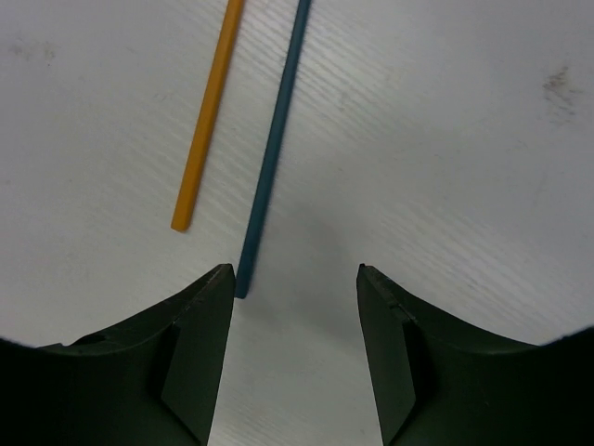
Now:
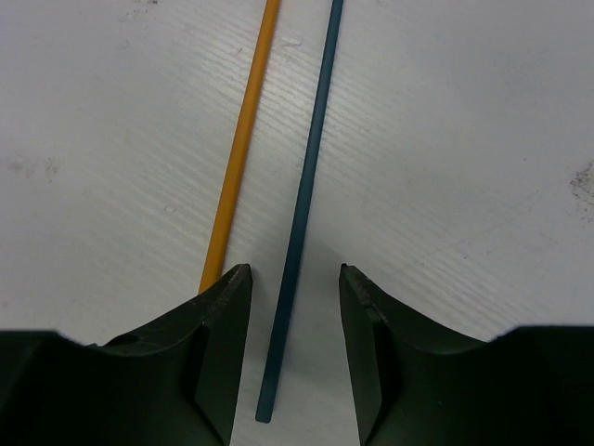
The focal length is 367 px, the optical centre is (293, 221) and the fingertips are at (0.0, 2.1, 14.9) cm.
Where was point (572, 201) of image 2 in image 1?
[544, 105]
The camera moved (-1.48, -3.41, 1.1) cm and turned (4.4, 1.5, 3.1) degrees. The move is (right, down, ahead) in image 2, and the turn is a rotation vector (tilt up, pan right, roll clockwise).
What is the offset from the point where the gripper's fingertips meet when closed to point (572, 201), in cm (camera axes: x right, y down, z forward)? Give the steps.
Match in image 1: (544, 105)
Lens distortion: small
With the camera's turn undone = (544, 105) rotated by (-4.4, -1.5, -3.1) degrees = (519, 124)
Parallax in y = 124 - 201 = -77 px
Pixels from centre = 124 - 221 = -97 px
Depth = (focal length · move down - pixels from centre · move ahead) / parallax = (367 · (-3.41) - (-97) · 1.1) / (-77) = (-1251.47 - (-106.7)) / (-77) = -1144.77 / (-77) = 14.9 cm
Right of the camera = (x - centre x) · depth / focal length = (572 - 293) · 14.9 / 367 = 11.3 cm
Down from the camera = (y - centre y) · depth / focal length = (201 - 221) · 14.9 / 367 = -0.8 cm
From the fingertips = (right, down, depth) - fingertips = (11.3, -0.8, 14.9) - (0.0, 2.1, 14.9) = (11.3, -2.9, 0.0) cm
Between the fingers? no
